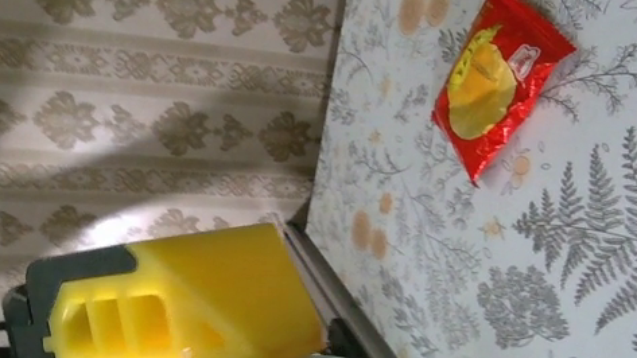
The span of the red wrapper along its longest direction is 4 inches.
